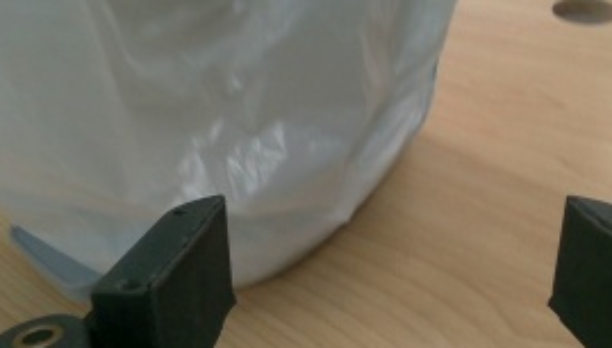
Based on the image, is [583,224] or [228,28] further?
[228,28]

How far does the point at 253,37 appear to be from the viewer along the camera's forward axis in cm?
13.5

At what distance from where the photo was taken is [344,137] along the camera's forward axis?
0.160m

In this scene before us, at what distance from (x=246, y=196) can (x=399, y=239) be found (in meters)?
0.113

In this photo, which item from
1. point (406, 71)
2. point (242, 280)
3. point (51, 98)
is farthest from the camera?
point (242, 280)

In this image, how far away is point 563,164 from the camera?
0.256 metres

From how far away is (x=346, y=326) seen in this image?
0.206 m

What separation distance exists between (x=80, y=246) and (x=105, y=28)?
0.343ft

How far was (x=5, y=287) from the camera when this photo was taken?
251 mm

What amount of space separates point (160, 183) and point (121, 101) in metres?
0.024

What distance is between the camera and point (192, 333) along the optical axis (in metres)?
0.080

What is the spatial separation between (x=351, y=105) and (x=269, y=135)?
0.030 meters

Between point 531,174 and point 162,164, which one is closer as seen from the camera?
point 162,164

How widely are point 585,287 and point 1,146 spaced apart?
0.133 m

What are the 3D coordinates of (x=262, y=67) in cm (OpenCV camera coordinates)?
(-1.1, -2.9, 13.9)

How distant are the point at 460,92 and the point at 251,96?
215 mm

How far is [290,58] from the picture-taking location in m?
0.142

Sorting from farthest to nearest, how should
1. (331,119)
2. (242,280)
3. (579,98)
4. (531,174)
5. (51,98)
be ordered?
(579,98) → (531,174) → (242,280) → (331,119) → (51,98)

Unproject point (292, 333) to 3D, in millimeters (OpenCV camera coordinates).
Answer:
(-5, 68, 208)

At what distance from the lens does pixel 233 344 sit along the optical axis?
0.210 m

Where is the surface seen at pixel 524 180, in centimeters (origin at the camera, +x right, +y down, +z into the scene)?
(11.5, 0.3, 25.1)

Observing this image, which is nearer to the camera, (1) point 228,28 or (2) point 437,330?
(1) point 228,28

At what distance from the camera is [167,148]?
0.132m
